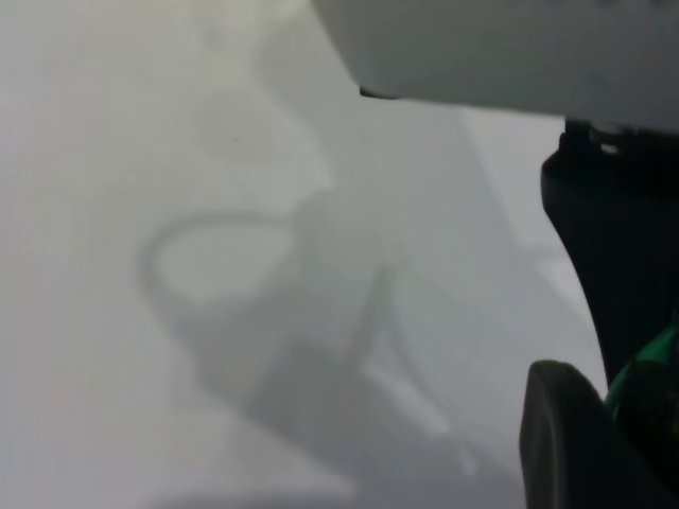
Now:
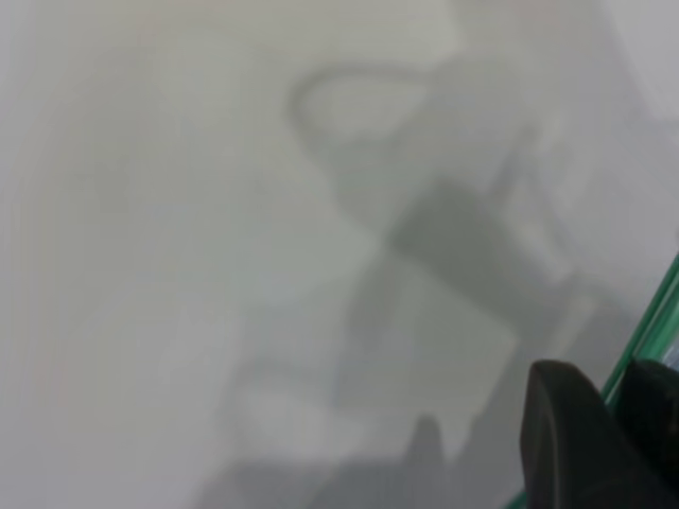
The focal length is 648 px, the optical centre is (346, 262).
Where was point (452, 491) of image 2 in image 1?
out of view
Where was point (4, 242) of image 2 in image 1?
out of view
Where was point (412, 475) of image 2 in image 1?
out of view
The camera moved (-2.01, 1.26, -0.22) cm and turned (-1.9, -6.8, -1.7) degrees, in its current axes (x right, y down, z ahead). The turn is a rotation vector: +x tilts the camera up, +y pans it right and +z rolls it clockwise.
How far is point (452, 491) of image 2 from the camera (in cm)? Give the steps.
Same point in image 1: out of view, so can't triangulate
Depth by eye ≈ 19.6 cm
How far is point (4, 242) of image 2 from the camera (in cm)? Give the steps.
Same point in image 1: out of view, so can't triangulate
Depth by eye ≈ 21.5 cm
